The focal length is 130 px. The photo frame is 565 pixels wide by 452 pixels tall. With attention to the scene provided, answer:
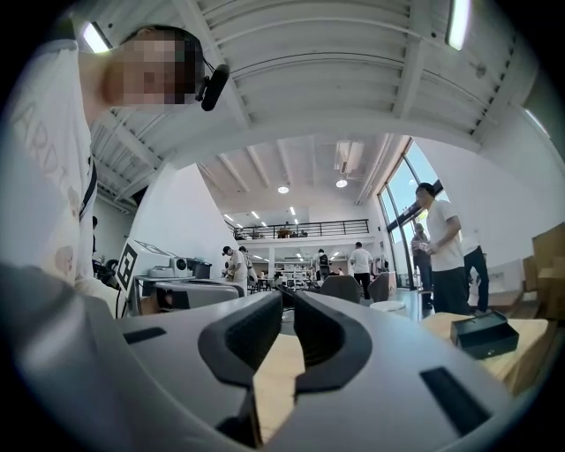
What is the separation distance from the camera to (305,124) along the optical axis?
4.208ft

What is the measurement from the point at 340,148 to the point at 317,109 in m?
3.836

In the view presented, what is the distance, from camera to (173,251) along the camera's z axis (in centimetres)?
211.9

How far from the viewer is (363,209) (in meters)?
6.434

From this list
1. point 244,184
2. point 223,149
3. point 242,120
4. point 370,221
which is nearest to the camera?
point 242,120

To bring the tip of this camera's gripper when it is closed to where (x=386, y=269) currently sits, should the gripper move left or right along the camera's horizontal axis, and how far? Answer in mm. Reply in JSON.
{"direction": "right", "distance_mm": 3970}

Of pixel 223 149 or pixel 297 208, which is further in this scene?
pixel 297 208

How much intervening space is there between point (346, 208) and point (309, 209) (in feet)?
6.497

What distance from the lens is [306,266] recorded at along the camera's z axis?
6.175 m

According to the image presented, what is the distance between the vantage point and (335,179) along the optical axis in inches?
262.91

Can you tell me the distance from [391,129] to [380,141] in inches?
135.75

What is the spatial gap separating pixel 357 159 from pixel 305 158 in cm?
226.4

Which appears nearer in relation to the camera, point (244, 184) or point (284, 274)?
point (284, 274)

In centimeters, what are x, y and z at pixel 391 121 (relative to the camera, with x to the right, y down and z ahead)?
(128.4, -124.1, 108.3)

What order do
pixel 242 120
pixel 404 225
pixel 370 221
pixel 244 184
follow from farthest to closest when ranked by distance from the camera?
pixel 244 184
pixel 370 221
pixel 404 225
pixel 242 120

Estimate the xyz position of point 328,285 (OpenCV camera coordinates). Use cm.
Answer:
(47.8, 64.7, 131.2)

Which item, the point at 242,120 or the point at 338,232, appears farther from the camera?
the point at 338,232

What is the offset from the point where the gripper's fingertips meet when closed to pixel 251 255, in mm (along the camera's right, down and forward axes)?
(-1758, 1586, 6818)

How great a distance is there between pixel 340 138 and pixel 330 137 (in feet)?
1.232

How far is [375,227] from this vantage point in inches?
213.77

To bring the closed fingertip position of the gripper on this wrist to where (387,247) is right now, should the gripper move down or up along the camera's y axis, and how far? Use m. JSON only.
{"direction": "down", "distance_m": 0.856}

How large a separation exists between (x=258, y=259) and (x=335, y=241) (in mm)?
4027

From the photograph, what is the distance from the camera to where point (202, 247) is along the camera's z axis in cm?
306.9

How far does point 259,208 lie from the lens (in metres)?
7.353

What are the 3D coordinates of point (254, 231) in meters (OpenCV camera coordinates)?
(-1.639, 0.373, 7.306)

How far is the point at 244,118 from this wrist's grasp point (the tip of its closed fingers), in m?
1.816

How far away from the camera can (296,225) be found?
6.795 meters
